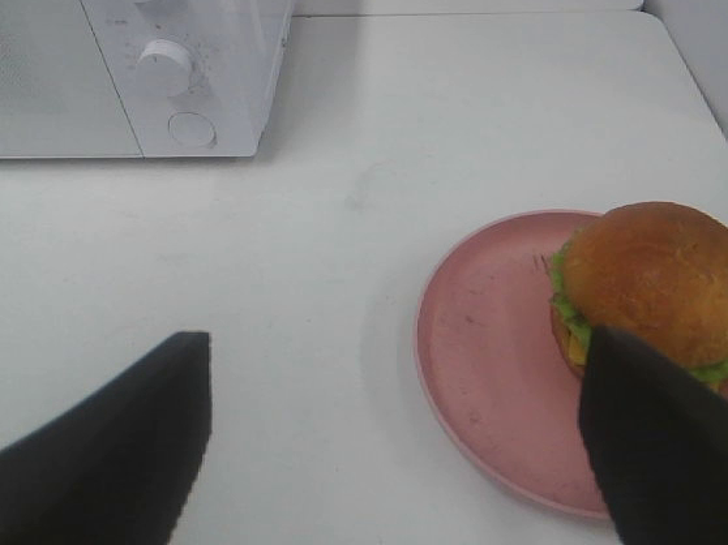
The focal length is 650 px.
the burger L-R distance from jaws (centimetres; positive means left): -14
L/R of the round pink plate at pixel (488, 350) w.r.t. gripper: right
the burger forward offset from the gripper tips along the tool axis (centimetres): 19
